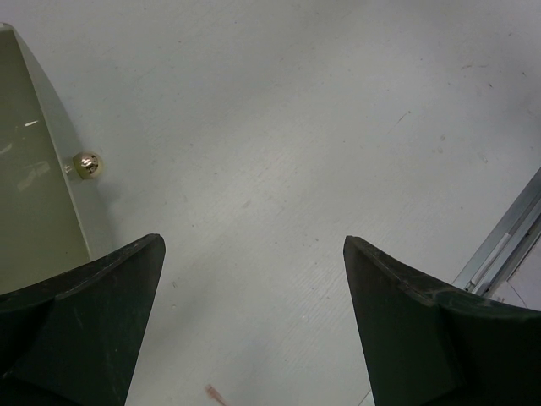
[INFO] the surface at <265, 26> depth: 37.7 centimetres
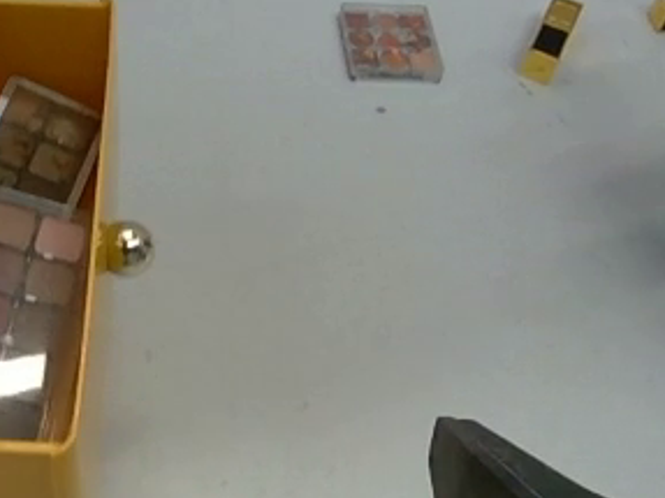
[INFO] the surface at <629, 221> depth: 61.6 centimetres
